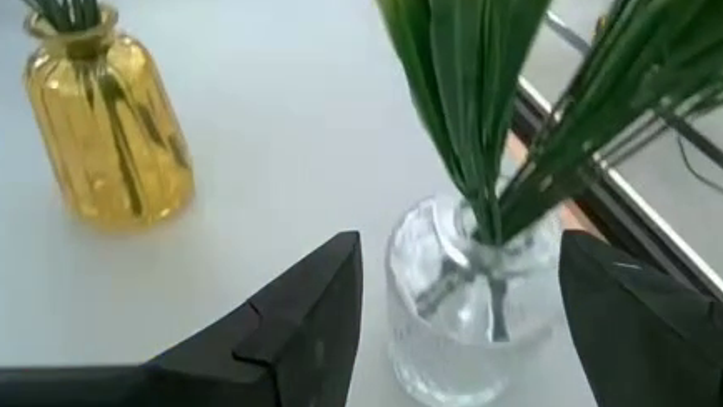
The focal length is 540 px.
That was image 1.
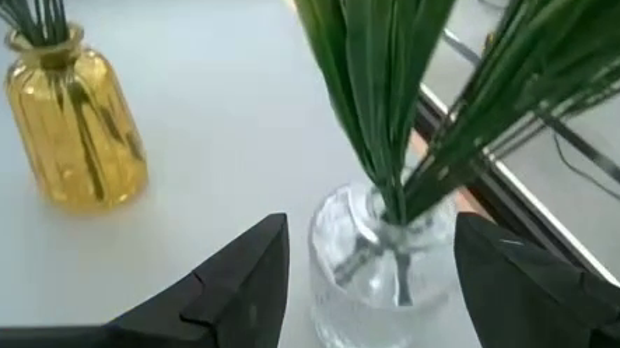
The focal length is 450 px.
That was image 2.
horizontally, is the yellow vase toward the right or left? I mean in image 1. Left
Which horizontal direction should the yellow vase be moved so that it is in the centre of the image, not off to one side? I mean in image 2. Right
